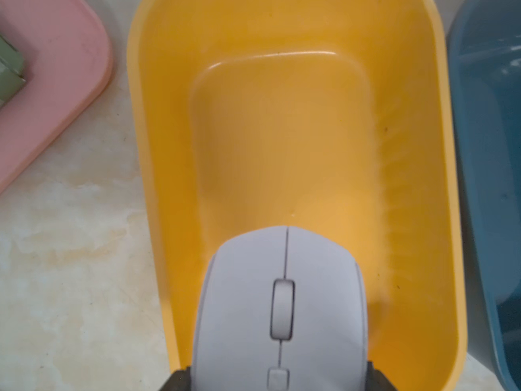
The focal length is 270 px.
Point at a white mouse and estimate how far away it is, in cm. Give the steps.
Location: (281, 324)
Edges: (194, 338), (367, 338)
Size in the image = 367 - 194 = 173 px
Physical size ≈ 5.3 cm
Depth = focal length * physical size / size in the image = 270 * 5.3 / 173 = 8.3 cm
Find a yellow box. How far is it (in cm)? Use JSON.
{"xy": [289, 90], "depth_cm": 19.1}
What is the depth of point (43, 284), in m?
0.19
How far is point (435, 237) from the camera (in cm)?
15.0
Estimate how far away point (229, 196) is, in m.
0.19
